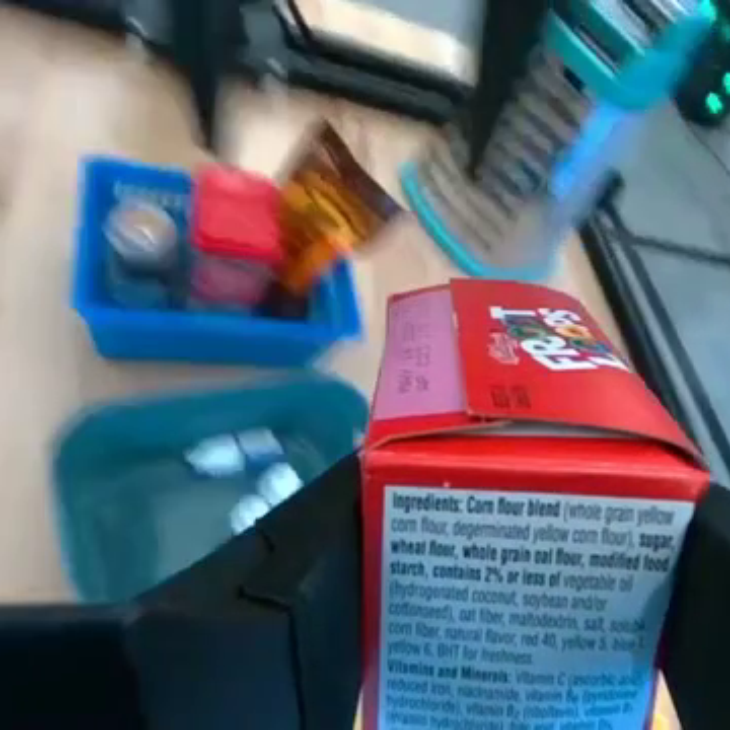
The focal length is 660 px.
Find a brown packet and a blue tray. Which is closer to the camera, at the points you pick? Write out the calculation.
Brown packet: pixel (335, 205), depth ≈ 39.7 cm
Blue tray: pixel (136, 333), depth ≈ 35.0 cm
Depths: 35.0 < 39.7
Closer: blue tray
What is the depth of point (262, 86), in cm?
57.0
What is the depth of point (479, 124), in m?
0.140
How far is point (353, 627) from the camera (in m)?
0.084
